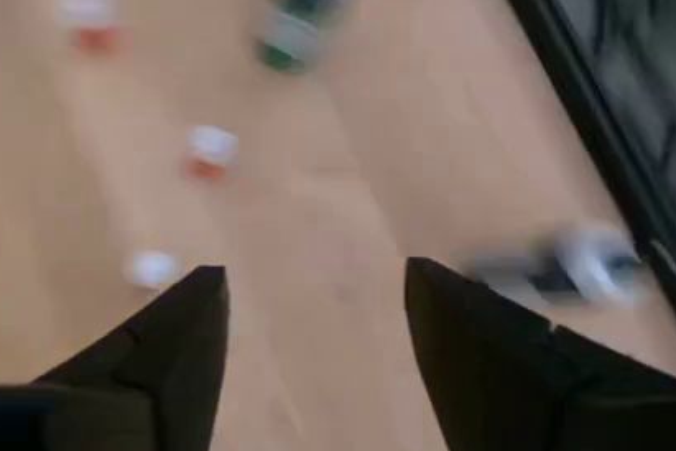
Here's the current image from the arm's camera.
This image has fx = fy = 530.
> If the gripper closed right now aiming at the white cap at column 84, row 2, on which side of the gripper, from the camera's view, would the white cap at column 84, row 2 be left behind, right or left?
left
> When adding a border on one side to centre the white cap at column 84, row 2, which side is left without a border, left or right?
right
